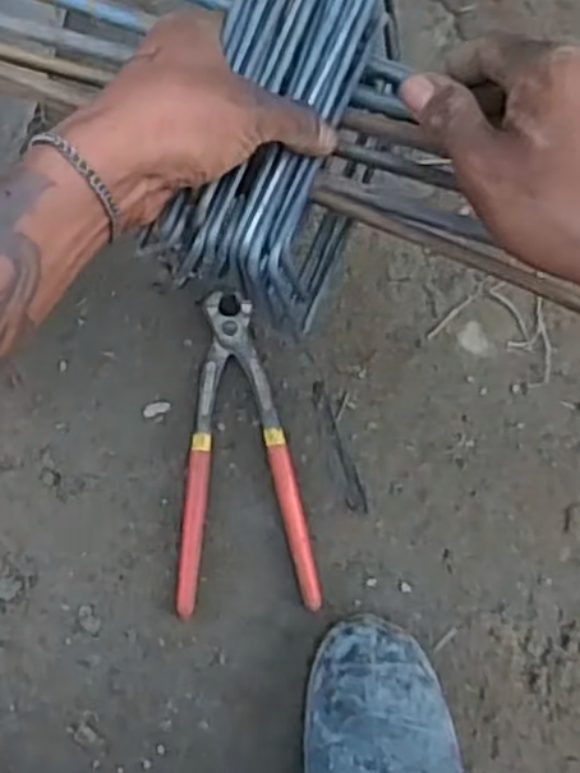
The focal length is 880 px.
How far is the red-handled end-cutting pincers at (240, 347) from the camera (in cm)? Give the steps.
Edge pixels: (216, 291), (318, 609)
True span ~ 22.7 cm
Span in pixels = sqrt((318 - 216)**2 + (609 - 291)**2) = 334 px
Distance = focal length * true span / span in pixels = 880 * 22.7 / 334 = 59.8 cm
